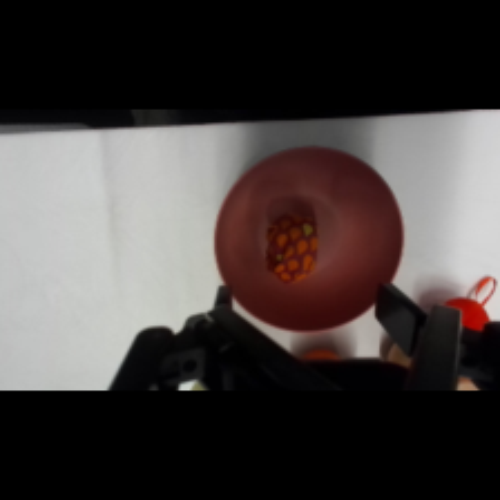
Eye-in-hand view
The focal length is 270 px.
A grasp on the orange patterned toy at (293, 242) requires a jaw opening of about 45 millimeters.
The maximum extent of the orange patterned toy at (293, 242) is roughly 64 millimeters.
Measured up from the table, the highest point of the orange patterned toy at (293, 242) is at 59 millimeters.
